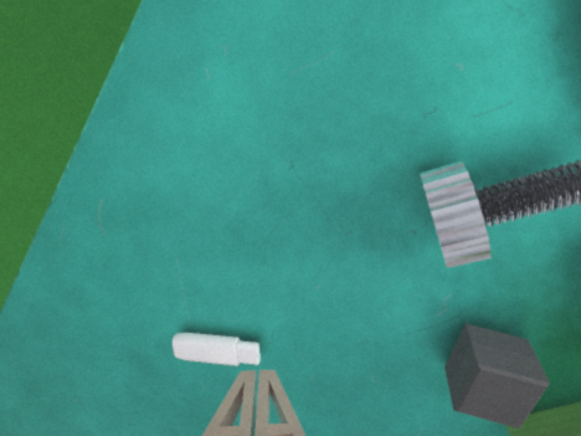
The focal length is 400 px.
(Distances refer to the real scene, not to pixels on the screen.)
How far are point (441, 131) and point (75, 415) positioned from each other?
309 mm

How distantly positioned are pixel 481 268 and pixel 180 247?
0.482ft

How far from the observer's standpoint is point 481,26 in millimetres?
142

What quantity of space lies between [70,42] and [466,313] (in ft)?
4.344

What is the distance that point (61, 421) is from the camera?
0.293 m

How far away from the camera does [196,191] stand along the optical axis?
0.629 ft

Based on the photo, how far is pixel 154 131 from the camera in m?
0.183

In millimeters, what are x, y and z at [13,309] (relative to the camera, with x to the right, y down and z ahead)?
(-177, 59, 253)

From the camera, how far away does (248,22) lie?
0.157 metres

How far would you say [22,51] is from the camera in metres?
1.195

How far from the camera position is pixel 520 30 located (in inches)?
5.53

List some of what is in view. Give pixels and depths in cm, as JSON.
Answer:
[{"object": "cube", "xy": [494, 376], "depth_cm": 16.6}, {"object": "bolt", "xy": [514, 199], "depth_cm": 14.0}, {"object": "plug", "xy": [215, 349], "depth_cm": 21.9}]

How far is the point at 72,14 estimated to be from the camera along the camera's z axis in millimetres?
1121

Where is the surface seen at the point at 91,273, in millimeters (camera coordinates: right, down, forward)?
(-114, 32, 227)
